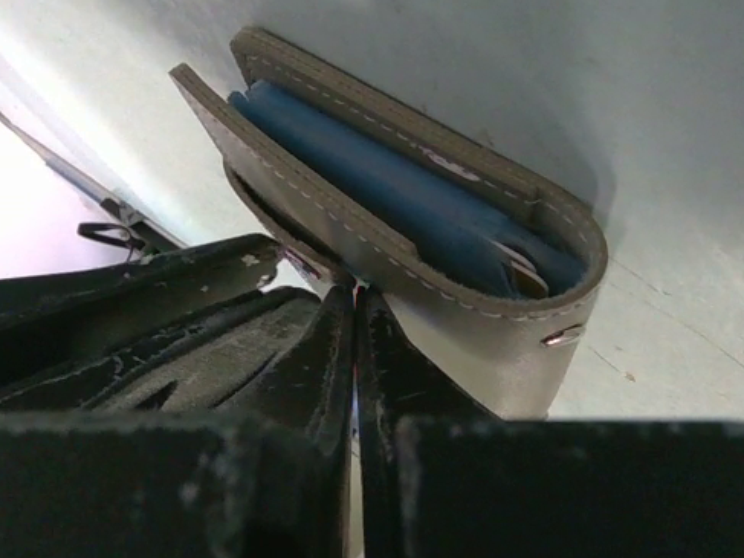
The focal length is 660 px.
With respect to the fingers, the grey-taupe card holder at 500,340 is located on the right.
